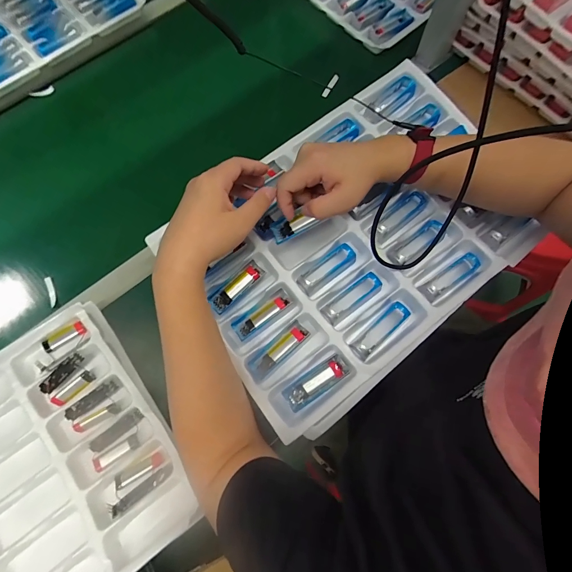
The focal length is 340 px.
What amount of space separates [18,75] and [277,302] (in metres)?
0.661

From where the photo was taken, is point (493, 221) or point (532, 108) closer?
point (493, 221)

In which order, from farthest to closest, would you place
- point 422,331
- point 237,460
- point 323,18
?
point 323,18, point 422,331, point 237,460

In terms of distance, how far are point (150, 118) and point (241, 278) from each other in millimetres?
658

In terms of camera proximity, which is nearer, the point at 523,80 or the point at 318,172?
the point at 318,172

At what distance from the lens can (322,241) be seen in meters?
0.456

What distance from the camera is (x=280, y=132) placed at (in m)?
0.848

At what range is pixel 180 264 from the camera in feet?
1.037

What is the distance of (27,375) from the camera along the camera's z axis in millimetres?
444

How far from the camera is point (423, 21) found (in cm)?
63.2

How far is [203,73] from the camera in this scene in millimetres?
712

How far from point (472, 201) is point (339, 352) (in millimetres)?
250

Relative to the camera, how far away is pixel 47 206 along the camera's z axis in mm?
889

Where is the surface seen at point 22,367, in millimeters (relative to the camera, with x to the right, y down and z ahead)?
(-346, 107, 444)

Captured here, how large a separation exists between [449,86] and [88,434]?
774 millimetres

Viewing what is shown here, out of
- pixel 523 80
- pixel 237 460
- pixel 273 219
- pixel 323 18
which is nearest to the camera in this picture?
pixel 237 460

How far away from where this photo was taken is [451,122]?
0.483 metres

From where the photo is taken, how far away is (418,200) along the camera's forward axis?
45.6 centimetres

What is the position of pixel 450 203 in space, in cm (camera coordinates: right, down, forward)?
(21.6, -10.9, 44.3)

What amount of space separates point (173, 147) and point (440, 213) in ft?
2.478

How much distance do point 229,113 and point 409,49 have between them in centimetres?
40.8

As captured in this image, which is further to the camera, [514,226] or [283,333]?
[514,226]

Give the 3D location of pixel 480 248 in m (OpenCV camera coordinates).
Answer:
(0.250, -0.048, 0.434)
